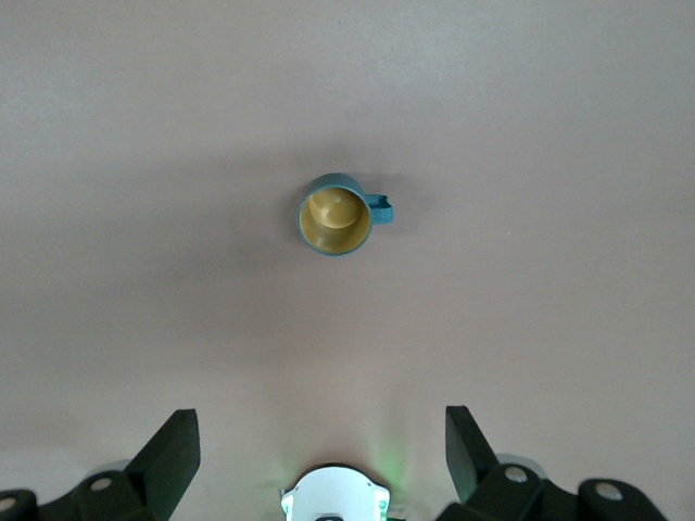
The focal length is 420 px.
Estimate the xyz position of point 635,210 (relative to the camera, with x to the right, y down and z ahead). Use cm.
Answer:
(37.9, -6.9, 55.2)

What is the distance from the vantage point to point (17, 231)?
1.853 feet

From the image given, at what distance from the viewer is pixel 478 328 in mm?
618

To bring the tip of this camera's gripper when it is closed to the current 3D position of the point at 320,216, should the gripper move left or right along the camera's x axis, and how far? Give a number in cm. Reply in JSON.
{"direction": "left", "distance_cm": 2.7}

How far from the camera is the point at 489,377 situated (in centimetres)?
65.0

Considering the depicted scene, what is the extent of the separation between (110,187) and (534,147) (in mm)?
546

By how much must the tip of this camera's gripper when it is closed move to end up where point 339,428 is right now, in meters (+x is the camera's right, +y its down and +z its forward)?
(-0.007, 0.213, 0.525)

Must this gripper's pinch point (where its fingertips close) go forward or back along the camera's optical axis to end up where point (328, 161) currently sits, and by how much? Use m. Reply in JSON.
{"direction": "forward", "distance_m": 0.367}

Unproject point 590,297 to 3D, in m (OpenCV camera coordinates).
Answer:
(0.345, 0.051, 0.599)

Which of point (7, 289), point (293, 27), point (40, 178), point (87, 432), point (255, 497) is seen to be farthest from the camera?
point (255, 497)

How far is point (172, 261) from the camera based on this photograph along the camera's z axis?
1.907 feet

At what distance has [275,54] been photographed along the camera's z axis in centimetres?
48.5

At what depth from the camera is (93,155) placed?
0.528 m

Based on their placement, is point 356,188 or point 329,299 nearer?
point 356,188

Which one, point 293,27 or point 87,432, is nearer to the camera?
point 293,27

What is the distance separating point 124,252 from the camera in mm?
576

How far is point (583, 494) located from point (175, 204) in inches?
21.74

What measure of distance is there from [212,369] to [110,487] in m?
0.576

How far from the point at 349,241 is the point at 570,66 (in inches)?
13.05

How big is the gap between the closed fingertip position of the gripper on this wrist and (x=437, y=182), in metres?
0.428

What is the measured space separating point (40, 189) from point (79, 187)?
0.171 ft

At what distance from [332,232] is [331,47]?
0.219 m

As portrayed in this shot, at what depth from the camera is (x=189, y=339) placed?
2.058ft

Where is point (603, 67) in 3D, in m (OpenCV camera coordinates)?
(0.298, -0.229, 0.489)

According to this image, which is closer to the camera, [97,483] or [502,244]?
[97,483]

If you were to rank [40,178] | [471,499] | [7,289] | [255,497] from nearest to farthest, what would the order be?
[471,499], [40,178], [7,289], [255,497]

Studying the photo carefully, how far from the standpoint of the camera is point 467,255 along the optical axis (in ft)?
1.891
